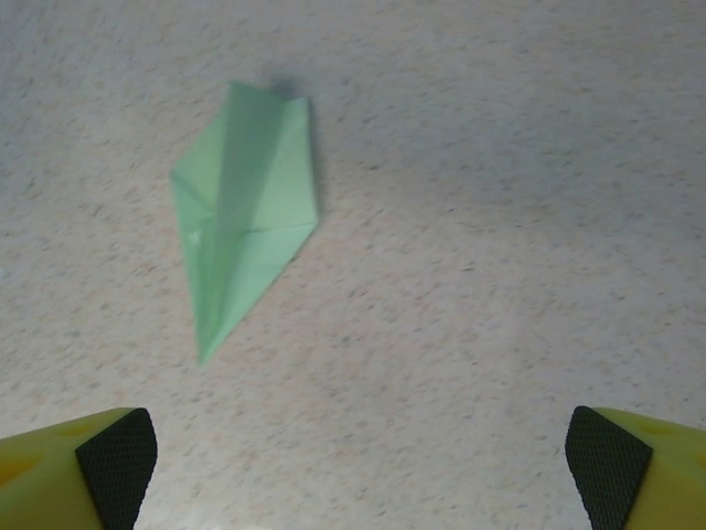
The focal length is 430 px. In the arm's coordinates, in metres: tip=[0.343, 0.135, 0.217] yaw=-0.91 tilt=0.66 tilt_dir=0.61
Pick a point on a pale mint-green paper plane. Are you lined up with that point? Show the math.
Pale mint-green paper plane: at (244, 192)
Going straight down, the gripper lands at: (349, 381)
Error right in the picture ≈ -0.078 m
Error up in the picture ≈ 0.136 m
Picture right, in the arm's axes = (cos(yaw), sin(yaw)) = (cos(-0.91), sin(-0.91)) = (0.614, -0.790)
Picture up, in the arm's axes = (-sin(yaw), cos(yaw)) = (0.790, 0.614)
Move = error right * picture right + error up * picture up = -0.078 * (0.614, -0.790) + 0.136 * (0.790, 0.614) = (0.060, 0.145) m
Target = tip + move = (0.343, 0.135) + (0.060, 0.145) = (0.403, 0.280) m
Distance to move = sqrt(0.060^2 + 0.145^2) = 0.157 m
Lined up (within 0.02 m)? 0.157 >= 0.02, so no
